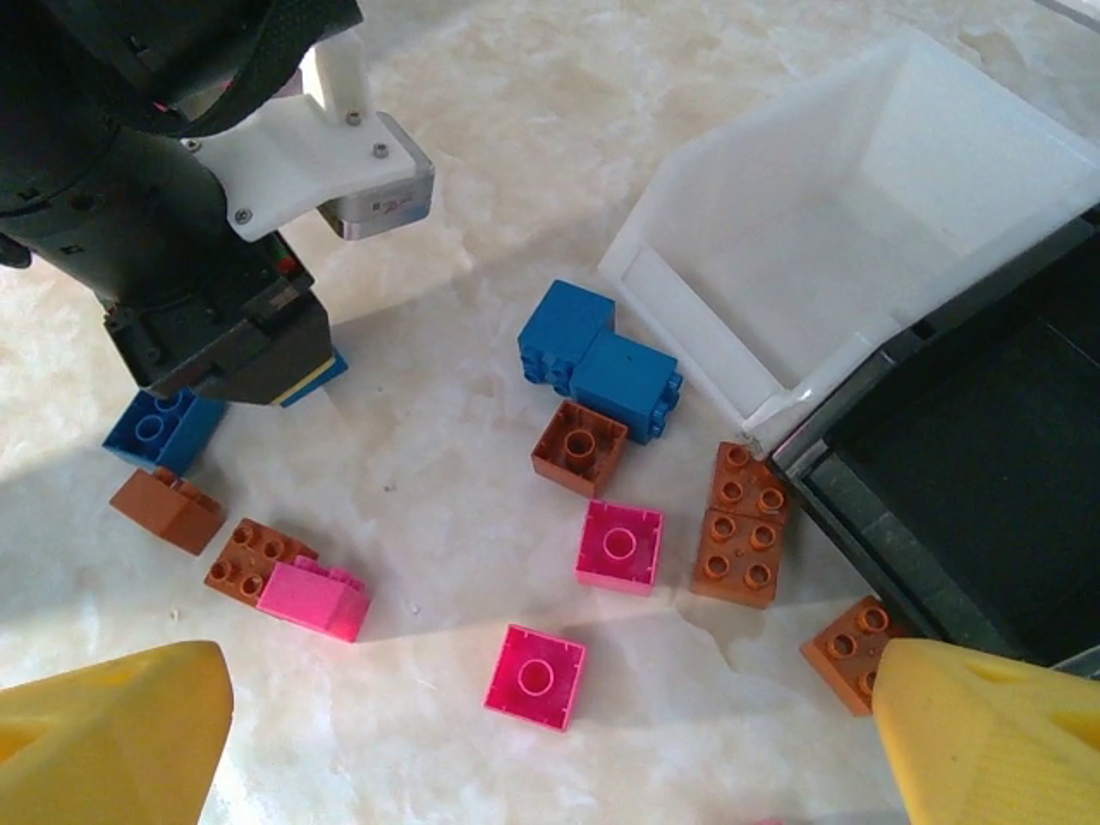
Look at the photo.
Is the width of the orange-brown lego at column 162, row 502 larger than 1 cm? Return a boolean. True
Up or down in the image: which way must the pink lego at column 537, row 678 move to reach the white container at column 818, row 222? Up
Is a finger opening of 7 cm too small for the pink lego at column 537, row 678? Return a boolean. False
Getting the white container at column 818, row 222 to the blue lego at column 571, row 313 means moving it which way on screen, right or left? Left
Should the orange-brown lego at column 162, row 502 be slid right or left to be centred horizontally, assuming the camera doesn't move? Right
